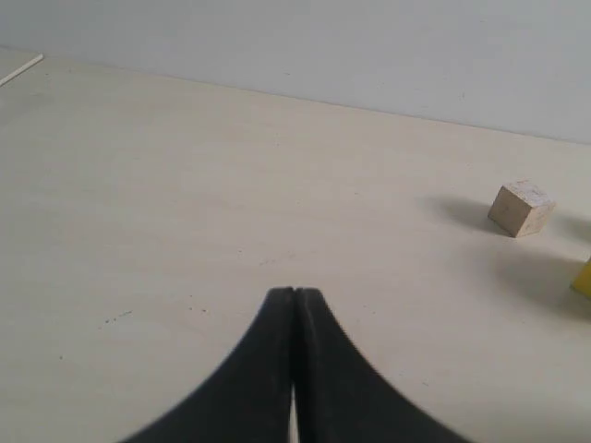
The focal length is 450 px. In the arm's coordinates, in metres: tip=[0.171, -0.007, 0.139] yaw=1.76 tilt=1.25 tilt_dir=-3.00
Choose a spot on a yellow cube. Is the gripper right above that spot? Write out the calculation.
Yellow cube: pixel (582, 283)
Going straight down, the gripper lands: below the image
Error right in the image ≈ 0.276 m
Error up in the image ≈ 0.191 m
Image right, in the arm's axes = (cos(yaw), sin(yaw)) = (cos(1.76), sin(1.76)) = (-0.188, 0.982)
Image up, in the arm's axes = (-sin(yaw), cos(yaw)) = (-0.982, -0.188)
Move = error right · image right + error up · image up = 0.276 · (-0.188, 0.982) + 0.191 · (-0.982, -0.188) = (-0.239, 0.235) m
Target = tip + move = (0.171, -0.007) + (-0.239, 0.235) = (-0.068, 0.228) m
Distance to move = √((-0.239)² + 0.235²) = 0.335 m
Lined up (within 0.02 m)? 0.335 ≥ 0.02, so no
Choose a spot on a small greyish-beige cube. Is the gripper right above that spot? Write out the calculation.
Small greyish-beige cube: pixel (522, 208)
Going straight down, the gripper lands: below the image
Error right in the image ≈ 0.246 m
Error up in the image ≈ 0.270 m
Image right, in the arm's axes = (cos(yaw), sin(yaw)) = (cos(1.76), sin(1.76)) = (-0.188, 0.982)
Image up, in the arm's axes = (-sin(yaw), cos(yaw)) = (-0.982, -0.188)
Move = error right · image right + error up · image up = 0.246 · (-0.188, 0.982) + 0.270 · (-0.982, -0.188) = (-0.311, 0.191) m
Target = tip + move = (0.171, -0.007) + (-0.311, 0.191) = (-0.140, 0.184) m
Distance to move = √((-0.311)² + 0.191²) = 0.365 m
Lined up (within 0.02 m)? 0.365 ≥ 0.02, so no
